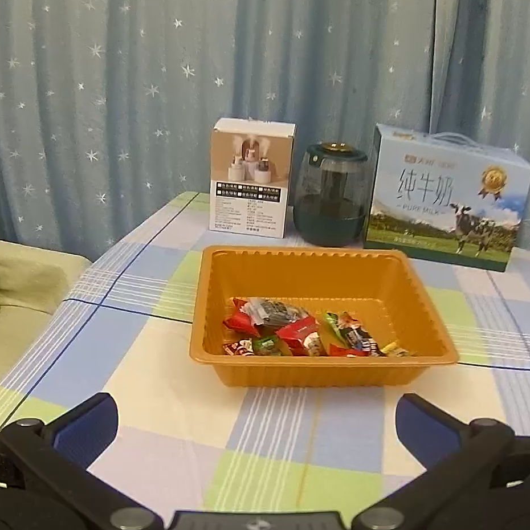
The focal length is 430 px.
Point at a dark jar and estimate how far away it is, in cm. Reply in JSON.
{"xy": [330, 195], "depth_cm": 68.6}
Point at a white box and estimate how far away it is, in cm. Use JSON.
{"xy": [251, 183], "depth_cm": 70.3}
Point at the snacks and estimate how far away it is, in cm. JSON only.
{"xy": [302, 331], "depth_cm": 45.8}
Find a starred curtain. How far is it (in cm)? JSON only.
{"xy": [325, 47], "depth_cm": 79.4}
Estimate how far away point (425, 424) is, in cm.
11.4
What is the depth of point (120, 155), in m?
0.97
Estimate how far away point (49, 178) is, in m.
1.06
